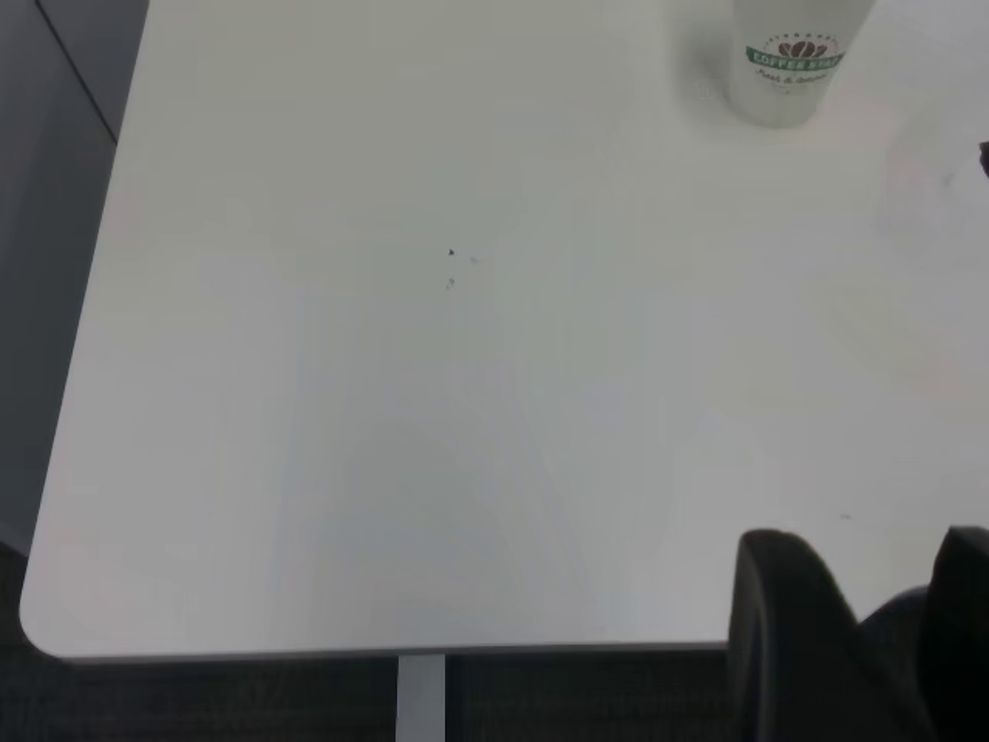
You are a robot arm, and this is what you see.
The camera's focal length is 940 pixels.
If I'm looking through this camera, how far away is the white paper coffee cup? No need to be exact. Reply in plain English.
As far as I can tell, the white paper coffee cup is 55 centimetres from the camera.

